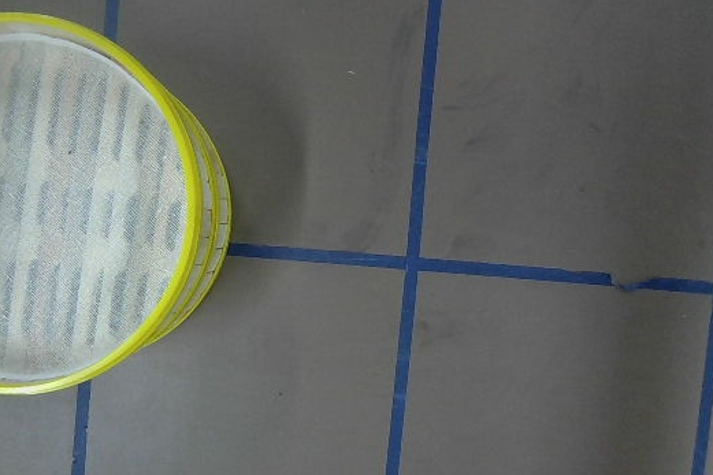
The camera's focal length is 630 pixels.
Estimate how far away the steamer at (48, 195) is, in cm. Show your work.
Physical span ≈ 21.4 cm
Endpoints: (48, 17), (48, 392)
Span in pixels = 392 − 17 = 375 px
Depth = focal length × physical span / span in pixels = 630 × 21.4 / 375 = 36.0 cm
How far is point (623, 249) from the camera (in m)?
0.48
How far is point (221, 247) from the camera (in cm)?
44.8
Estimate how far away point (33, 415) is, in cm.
49.2
